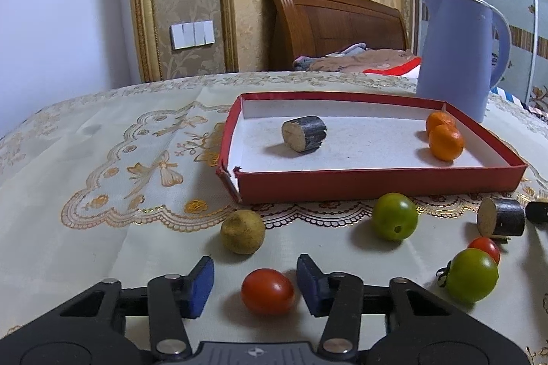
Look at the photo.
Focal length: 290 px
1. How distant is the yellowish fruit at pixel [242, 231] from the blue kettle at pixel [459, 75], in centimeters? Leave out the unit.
46.6
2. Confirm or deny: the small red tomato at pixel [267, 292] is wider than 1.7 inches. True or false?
false
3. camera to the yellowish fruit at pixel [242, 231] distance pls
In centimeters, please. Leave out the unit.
17.4
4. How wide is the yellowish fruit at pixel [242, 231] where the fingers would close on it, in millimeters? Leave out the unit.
28
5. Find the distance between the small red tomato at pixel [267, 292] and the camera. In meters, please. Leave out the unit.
0.138
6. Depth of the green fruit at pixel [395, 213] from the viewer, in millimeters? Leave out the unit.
173
